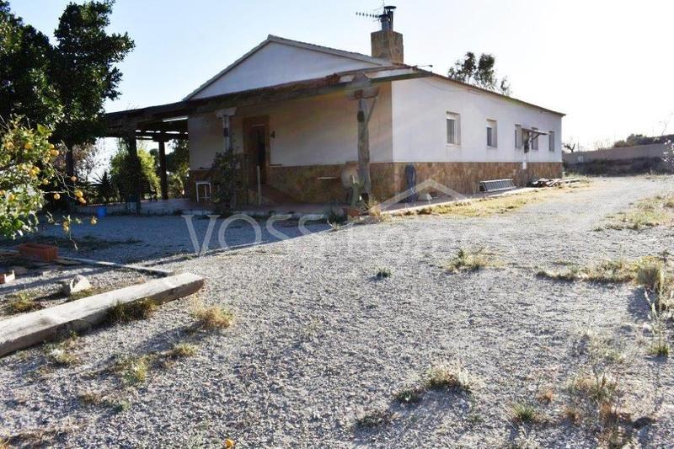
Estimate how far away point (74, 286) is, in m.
5.268
